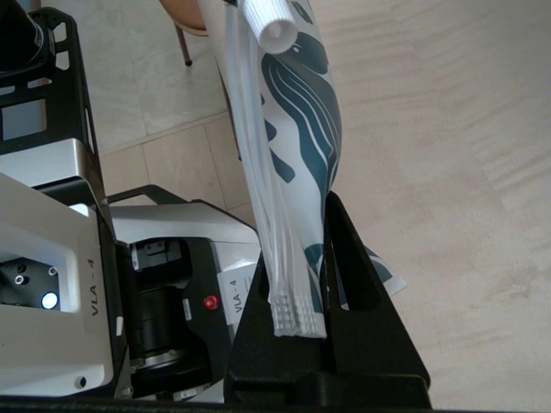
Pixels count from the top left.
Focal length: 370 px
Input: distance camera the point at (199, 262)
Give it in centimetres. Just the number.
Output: 76.3
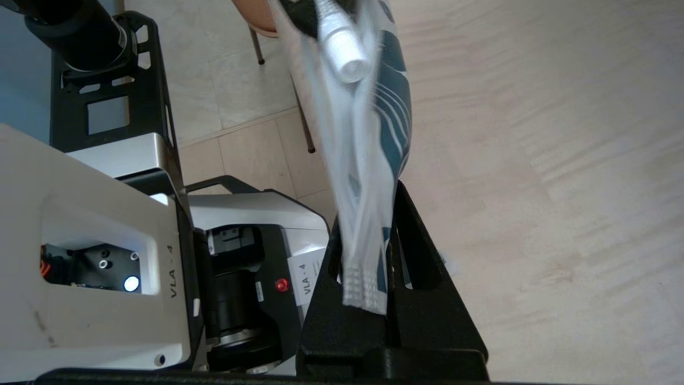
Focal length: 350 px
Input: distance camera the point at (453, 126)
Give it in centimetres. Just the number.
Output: 24.3
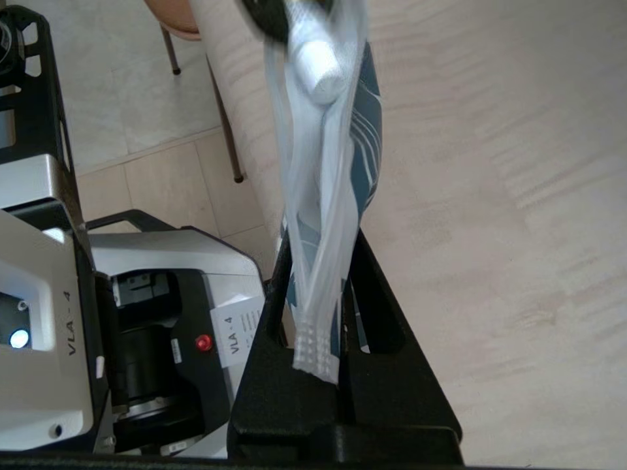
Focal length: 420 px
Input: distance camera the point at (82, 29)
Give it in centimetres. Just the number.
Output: 129.6
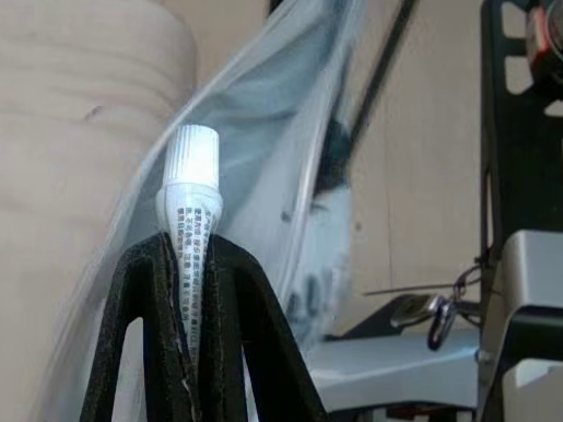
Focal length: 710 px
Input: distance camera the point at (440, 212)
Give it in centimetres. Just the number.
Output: 120.5
